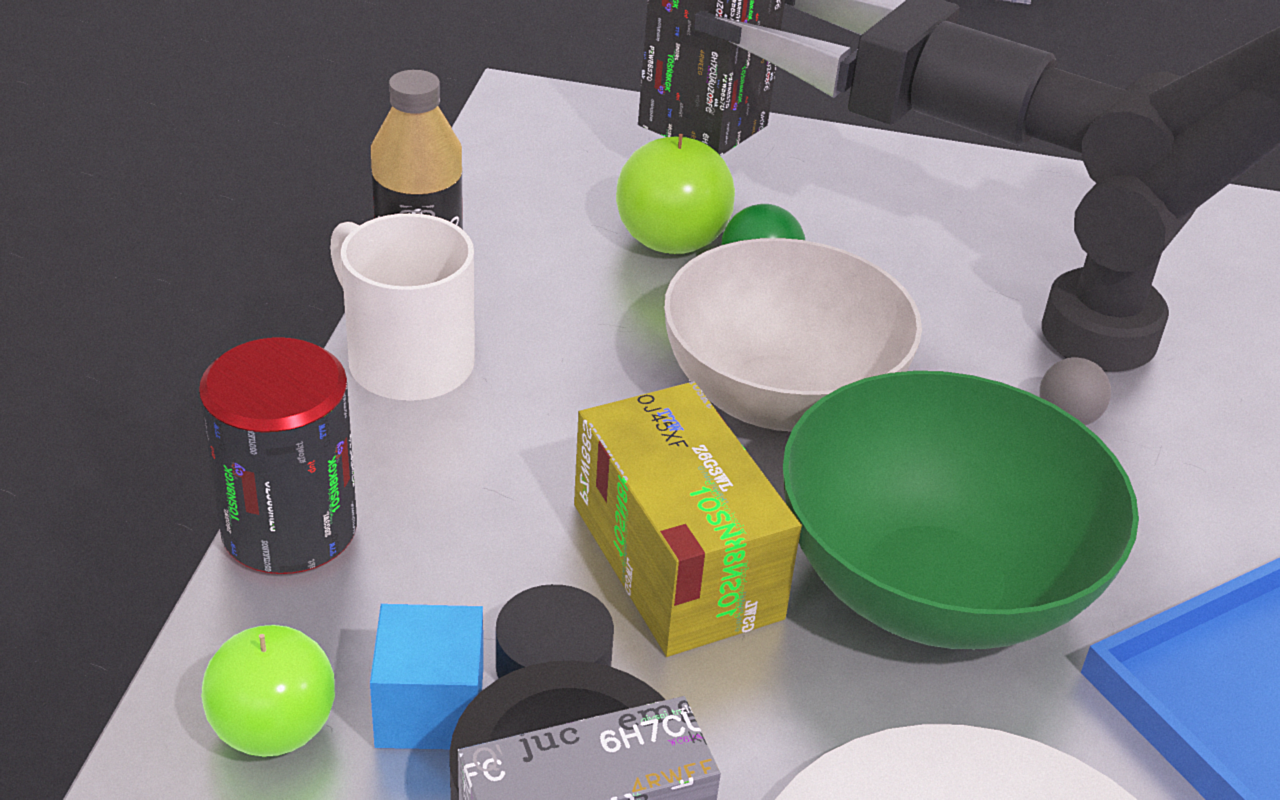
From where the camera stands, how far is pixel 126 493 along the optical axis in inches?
76.20

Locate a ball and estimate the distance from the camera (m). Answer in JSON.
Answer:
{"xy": [1077, 388], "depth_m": 0.986}

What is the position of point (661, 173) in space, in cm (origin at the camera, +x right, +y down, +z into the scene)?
(1.4, -15.0, 108.3)

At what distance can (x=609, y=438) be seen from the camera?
2.859 feet

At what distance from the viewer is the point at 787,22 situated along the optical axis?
2959mm

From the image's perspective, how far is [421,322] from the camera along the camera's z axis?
0.96 m

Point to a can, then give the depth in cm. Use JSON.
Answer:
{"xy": [280, 454], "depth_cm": 82.1}

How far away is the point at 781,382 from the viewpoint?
3.362ft

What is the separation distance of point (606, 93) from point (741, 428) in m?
0.41

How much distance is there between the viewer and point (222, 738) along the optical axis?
77.0cm

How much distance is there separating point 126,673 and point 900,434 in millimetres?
1083

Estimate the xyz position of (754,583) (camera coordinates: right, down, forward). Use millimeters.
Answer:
(59, 95, 844)

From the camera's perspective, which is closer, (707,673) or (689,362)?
(707,673)

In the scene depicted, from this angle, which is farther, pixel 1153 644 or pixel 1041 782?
pixel 1153 644

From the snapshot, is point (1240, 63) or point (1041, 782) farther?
point (1240, 63)

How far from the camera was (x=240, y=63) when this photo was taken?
272.8cm

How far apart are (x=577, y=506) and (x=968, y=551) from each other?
222mm

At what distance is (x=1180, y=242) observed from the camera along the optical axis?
1181mm

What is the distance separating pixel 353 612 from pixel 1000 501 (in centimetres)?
36.8
